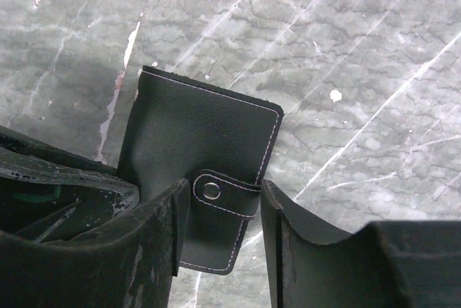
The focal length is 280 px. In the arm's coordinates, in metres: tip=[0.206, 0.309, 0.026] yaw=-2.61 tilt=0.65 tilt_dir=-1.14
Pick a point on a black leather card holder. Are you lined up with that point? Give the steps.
Black leather card holder: at (201, 134)
Going straight down, the gripper lands at: (224, 185)
Offset right in the picture ≈ -0.012 m
Offset up in the picture ≈ 0.027 m
Picture right, in the arm's axes = (cos(yaw), sin(yaw)) = (cos(-2.61), sin(-2.61)) = (-0.862, -0.507)
Picture up, in the arm's axes = (-sin(yaw), cos(yaw)) = (0.507, -0.862)
Move = offset right · picture right + offset up · picture up = -0.012 · (-0.862, -0.507) + 0.027 · (0.507, -0.862) = (0.024, -0.017) m
New position = tip + move = (0.206, 0.309) + (0.024, -0.017) = (0.230, 0.292) m
Length of the move = √(0.024² + (-0.017)²) = 0.029 m
Lined up (within 0.02 m)? 0.029 ≥ 0.02, so no
